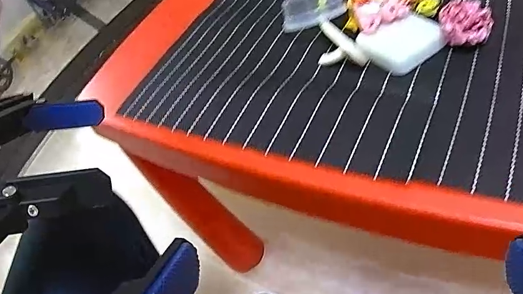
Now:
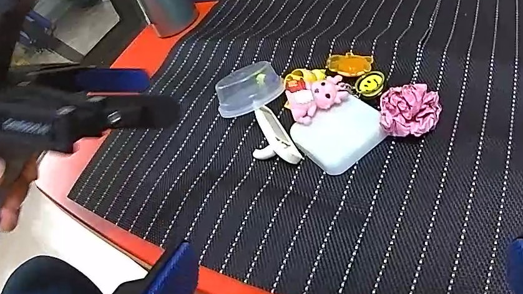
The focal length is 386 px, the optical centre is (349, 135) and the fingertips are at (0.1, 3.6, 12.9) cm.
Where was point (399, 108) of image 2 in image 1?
[457, 18]
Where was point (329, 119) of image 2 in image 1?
[392, 30]
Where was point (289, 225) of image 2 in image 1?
[359, 115]
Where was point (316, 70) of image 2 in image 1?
out of view
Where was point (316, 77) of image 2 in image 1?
out of view
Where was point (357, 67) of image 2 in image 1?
out of view
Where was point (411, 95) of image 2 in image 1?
[468, 8]
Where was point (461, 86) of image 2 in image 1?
[506, 13]
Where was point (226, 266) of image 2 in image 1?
[297, 150]
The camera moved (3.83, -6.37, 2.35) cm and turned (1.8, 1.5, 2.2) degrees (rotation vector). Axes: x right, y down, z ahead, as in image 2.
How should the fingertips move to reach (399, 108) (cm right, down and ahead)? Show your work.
Same point in image 1: (457, 18)
Lens distortion: too large to triangulate
Estimated depth ≈ 25.3 cm
Right of the camera = (x − centre x) × depth / focal length = (399 − 349) × 25.3 / 386 = 3.3 cm
Down from the camera = (y − centre y) × depth / focal length = (108 − 135) × 25.3 / 386 = -1.8 cm
From the fingertips = (right, down, depth) − fingertips = (3.3, -1.8, 25.3) − (0.1, 3.6, 12.9) = (3.2, -5.4, 12.4) cm
Between the fingers? no
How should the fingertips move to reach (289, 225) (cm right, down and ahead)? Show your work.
Same point in image 1: (359, 115)
Lens distortion: small
Without the rotation = (359, 115) rotated by (-1.8, -1.5, -2.2) degrees = (348, 127)
Shift in y = 127 − 225 = -98 px
Pixels from centre = 127 − 135 = -8 px
Depth = (focal length × move down − pixels from centre × move ahead) / shift = (386 × (-6.37) − (-8) × 2.35) / (-98) = (-2458.82 − (-18.8)) / (-98) = -2440.02 / (-98) = 24.9 cm
Right of the camera ≈ -3.9 cm
Down from the camera ≈ 6.0 cm
From the fingertips = (right, down, depth) − fingertips = (-3.9, 6.0, 24.9) − (0.1, 3.6, 12.9) = (-4.0, 2.4, 12.0) cm
Between the fingers? no
